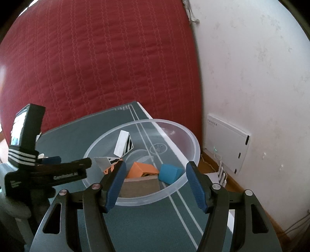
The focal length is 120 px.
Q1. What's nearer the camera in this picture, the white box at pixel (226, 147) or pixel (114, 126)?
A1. pixel (114, 126)

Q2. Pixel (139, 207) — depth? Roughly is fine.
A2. around 6 inches

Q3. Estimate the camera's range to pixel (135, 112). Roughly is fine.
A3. around 19 inches

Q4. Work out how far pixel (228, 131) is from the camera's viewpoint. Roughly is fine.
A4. around 27 inches

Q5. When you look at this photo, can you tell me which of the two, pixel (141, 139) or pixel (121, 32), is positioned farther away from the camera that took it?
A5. pixel (121, 32)

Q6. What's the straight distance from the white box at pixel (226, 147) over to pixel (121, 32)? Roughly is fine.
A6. around 40 inches

